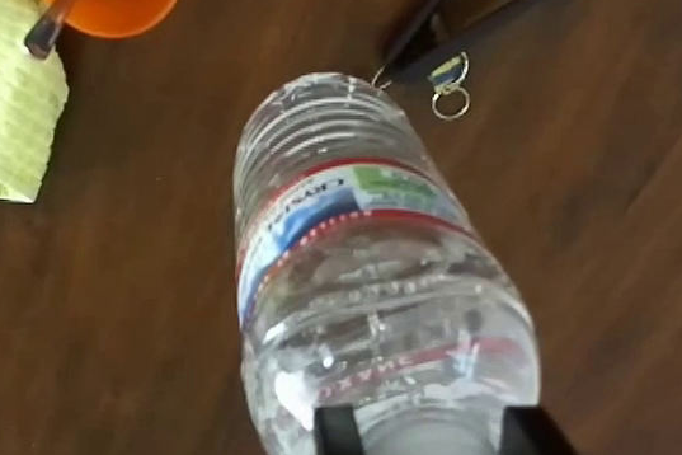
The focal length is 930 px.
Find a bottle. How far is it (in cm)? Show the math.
Position in the image: (372, 243)
Endpoints: (249, 413), (493, 256)
Size in pixels = √((493 - 249)² + (413 - 256)²) = 290 px
Real size ≈ 6.2 cm
Depth = focal length × real size / size in pixels = 930 × 6.2 / 290 = 19.9 cm
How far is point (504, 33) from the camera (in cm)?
54.8
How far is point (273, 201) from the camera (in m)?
0.234
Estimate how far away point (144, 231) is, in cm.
62.4
